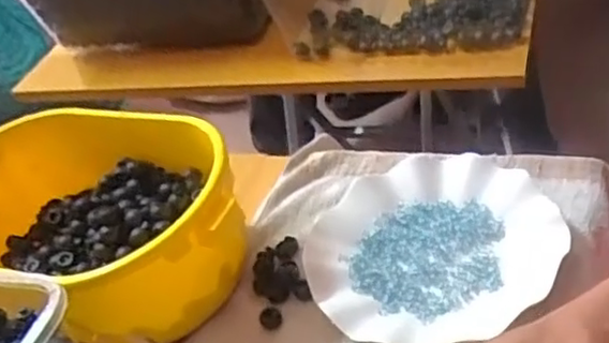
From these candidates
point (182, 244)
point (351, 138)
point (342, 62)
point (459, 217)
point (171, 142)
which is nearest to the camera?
point (182, 244)

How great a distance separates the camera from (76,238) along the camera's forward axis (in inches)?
21.54

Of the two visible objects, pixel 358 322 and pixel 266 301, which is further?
pixel 266 301

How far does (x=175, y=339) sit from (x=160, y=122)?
0.164 m

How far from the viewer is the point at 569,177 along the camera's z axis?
53.6 centimetres

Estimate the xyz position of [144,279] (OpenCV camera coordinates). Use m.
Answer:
(-0.098, 0.069, 0.454)

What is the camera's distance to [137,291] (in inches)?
18.04

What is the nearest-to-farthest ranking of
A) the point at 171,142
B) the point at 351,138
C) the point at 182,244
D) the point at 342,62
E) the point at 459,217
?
the point at 182,244 → the point at 459,217 → the point at 171,142 → the point at 342,62 → the point at 351,138

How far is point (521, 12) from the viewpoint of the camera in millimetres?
737

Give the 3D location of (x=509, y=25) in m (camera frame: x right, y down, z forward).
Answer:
(0.219, -0.156, 0.726)

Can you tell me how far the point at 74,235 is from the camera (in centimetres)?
54.8

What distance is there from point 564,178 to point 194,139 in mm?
291

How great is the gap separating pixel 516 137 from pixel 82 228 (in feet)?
3.398

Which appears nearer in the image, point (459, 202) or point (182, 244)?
point (182, 244)

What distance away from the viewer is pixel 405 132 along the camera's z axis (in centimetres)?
136.1

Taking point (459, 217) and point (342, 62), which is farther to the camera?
point (342, 62)

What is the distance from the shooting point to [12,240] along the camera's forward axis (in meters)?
0.612

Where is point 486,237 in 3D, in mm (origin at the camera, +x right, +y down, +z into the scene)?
(134, 48, 492)

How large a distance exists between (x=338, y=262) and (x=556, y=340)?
22.0 centimetres

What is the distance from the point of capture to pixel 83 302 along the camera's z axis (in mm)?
457

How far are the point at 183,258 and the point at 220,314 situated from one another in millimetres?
75

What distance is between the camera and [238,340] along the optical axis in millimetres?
504

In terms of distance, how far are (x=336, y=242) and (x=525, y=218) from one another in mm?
144
